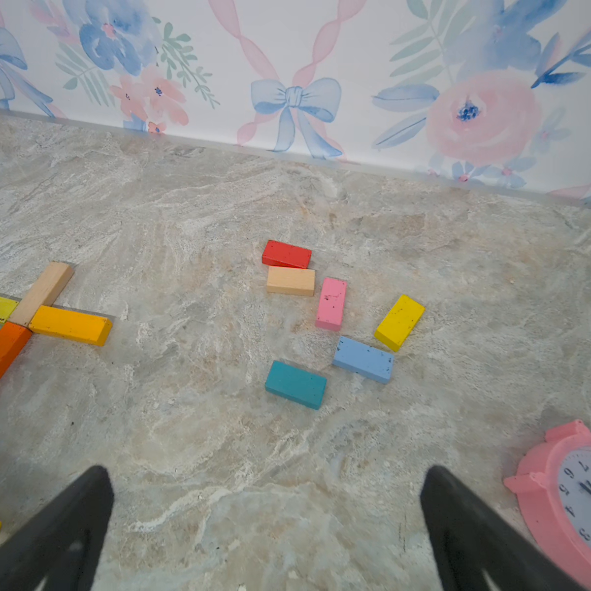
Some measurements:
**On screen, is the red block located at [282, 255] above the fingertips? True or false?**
True

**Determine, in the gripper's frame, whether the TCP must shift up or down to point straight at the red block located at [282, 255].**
Down

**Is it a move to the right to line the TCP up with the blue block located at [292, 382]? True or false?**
True

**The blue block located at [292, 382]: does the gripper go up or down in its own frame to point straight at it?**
Down

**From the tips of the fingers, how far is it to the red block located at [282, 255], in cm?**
Around 35.8 cm

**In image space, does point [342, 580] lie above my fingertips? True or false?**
False

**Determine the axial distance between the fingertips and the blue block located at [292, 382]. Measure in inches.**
Around 8.3 in

